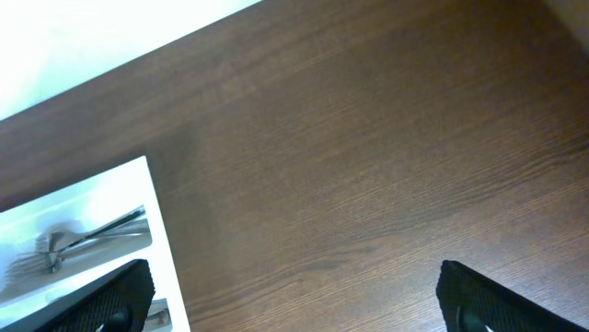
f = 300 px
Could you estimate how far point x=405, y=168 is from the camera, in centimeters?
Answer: 39.5
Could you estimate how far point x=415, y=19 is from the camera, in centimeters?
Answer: 44.5
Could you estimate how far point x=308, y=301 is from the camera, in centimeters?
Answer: 37.1
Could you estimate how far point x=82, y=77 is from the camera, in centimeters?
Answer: 48.5
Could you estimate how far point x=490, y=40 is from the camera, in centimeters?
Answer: 42.2
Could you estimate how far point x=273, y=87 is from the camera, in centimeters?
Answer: 44.8
